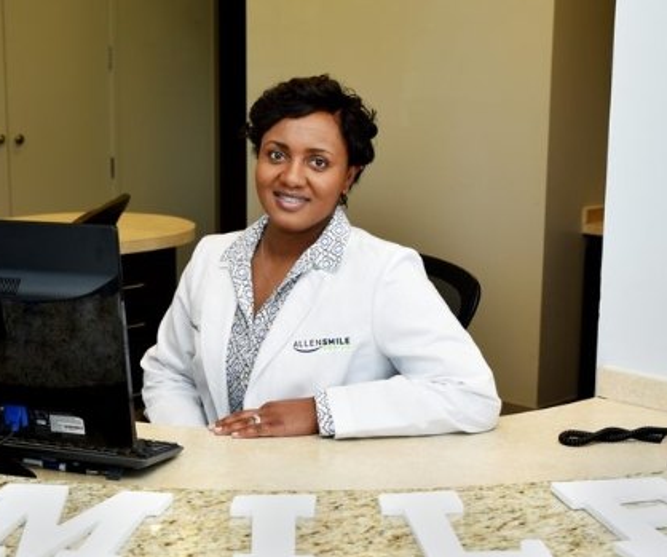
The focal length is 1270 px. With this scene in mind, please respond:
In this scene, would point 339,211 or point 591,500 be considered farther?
point 339,211

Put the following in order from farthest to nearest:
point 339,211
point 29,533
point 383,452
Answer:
point 339,211 → point 383,452 → point 29,533

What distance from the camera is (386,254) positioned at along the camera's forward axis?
98.8 inches

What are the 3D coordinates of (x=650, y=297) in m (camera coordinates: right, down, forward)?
(0.65, 0.04, 2.61)

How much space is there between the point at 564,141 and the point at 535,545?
3547mm

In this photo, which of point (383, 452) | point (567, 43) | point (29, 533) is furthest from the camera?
point (567, 43)

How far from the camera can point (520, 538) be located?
1.31m

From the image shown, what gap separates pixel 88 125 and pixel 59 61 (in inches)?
16.2

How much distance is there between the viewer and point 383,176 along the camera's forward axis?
514 centimetres

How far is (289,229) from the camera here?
2.62m

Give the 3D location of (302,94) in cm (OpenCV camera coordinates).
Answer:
(-7, -38, 265)

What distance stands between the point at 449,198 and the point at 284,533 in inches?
147

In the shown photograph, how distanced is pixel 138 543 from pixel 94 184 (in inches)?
246

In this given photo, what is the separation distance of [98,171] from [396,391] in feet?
17.6

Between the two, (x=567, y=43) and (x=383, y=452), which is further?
(x=567, y=43)

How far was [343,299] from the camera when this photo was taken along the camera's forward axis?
2.48m

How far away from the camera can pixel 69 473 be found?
201 centimetres

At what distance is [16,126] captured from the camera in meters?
6.94

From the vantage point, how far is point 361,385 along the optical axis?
2289mm

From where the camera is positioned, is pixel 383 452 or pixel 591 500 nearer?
pixel 591 500

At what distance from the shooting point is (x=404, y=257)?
8.20 feet

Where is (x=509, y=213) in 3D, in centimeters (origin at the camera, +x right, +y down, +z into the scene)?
(66, -24, 476)

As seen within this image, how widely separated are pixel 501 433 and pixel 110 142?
5441 mm
